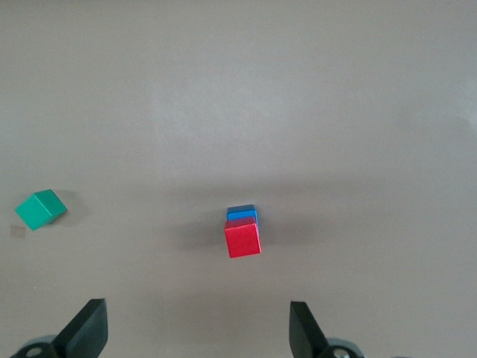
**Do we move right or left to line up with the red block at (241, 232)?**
Going by the photo, right.

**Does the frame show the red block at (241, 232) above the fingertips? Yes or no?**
Yes.

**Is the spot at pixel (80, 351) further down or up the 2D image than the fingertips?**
In the 2D image, the spot at pixel (80, 351) appears further down.

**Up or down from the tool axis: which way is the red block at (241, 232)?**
It's down.

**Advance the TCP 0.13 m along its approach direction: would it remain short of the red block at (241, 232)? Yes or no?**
Yes.

